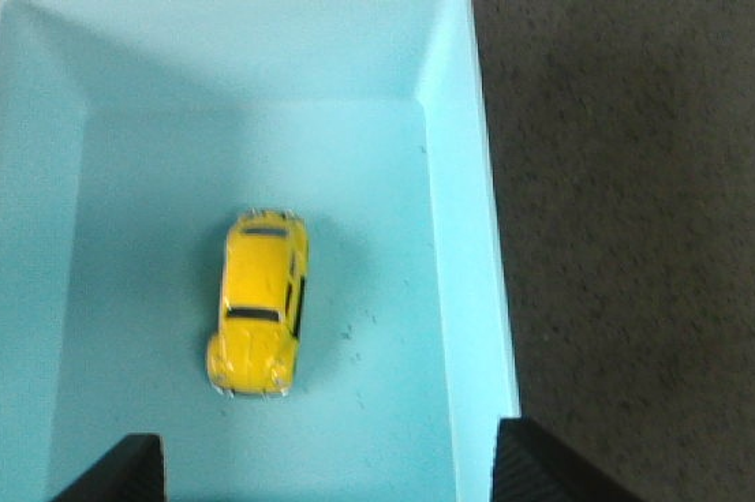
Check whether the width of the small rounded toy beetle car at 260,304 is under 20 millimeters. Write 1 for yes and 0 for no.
0
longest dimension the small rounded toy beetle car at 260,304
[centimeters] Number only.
10
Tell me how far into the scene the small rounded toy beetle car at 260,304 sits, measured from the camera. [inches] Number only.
13
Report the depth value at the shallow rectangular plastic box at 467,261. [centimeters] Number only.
34
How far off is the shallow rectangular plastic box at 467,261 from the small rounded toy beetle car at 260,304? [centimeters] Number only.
11
